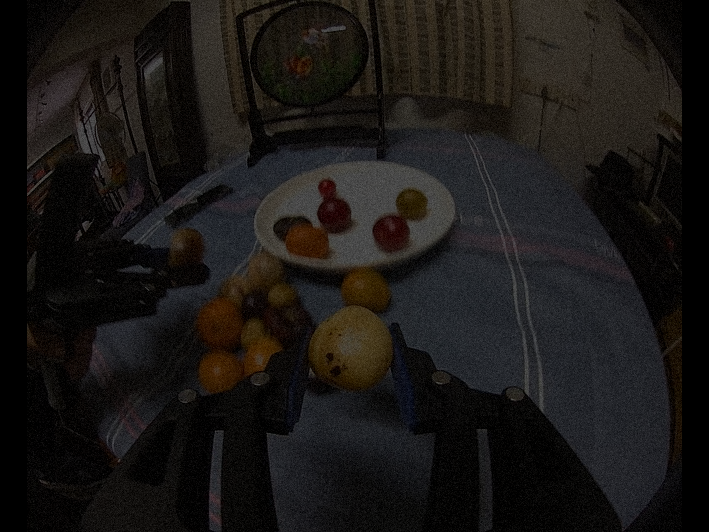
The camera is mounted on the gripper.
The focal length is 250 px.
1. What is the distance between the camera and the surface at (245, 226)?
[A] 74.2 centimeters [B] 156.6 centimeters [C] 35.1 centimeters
[C]
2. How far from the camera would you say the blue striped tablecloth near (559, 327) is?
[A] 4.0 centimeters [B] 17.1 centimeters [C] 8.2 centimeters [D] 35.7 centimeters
[B]
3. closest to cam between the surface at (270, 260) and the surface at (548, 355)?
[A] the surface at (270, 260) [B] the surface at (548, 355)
[B]
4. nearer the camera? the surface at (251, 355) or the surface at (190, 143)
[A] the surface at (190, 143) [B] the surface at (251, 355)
[B]
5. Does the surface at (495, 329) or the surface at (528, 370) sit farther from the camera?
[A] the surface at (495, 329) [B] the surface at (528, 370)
[A]
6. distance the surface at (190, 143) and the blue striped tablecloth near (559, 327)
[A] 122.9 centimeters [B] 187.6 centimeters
[B]
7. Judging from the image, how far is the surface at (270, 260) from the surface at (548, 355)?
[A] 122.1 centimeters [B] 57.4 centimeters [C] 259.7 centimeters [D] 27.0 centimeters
[D]
